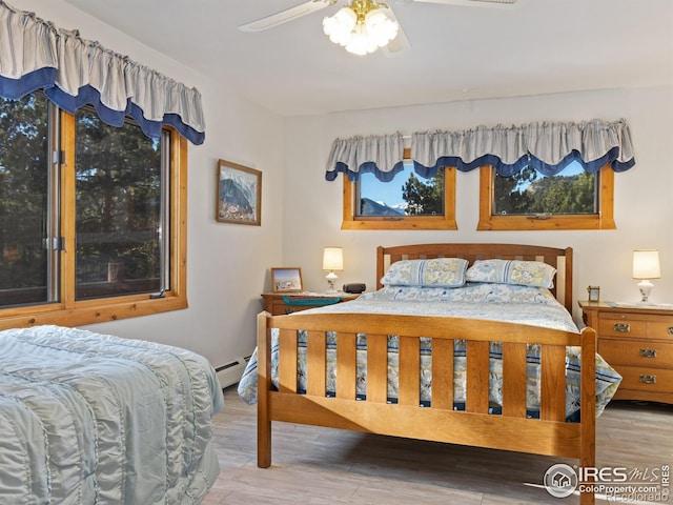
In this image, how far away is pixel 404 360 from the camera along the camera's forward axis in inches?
97.0

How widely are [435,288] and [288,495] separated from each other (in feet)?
6.91

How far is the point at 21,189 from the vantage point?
8.80 ft

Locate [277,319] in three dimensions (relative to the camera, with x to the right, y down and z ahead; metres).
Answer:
(-0.31, 0.35, 2.70)

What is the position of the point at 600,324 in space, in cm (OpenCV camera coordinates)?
(193, 52, 380)

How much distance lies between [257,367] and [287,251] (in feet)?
8.27

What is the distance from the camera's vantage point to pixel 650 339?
12.1 feet

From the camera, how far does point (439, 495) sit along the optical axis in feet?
7.75

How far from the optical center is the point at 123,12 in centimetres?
286

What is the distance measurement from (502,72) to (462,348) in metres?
2.32

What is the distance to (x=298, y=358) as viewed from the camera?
8.79ft

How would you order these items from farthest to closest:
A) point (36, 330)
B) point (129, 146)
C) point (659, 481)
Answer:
1. point (129, 146)
2. point (659, 481)
3. point (36, 330)

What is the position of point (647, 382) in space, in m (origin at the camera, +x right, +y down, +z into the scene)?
(2.20, 0.92, 3.69)

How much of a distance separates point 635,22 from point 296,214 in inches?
125

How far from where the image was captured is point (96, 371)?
5.07 ft

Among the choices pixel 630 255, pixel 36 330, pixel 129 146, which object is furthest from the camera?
pixel 630 255

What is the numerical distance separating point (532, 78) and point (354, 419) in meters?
2.91

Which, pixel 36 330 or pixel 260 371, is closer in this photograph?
pixel 36 330

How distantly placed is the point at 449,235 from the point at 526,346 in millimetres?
2420

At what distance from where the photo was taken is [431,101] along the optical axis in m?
4.59

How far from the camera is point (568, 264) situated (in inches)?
166

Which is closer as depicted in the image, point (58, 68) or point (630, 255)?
point (58, 68)

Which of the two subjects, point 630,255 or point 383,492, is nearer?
point 383,492
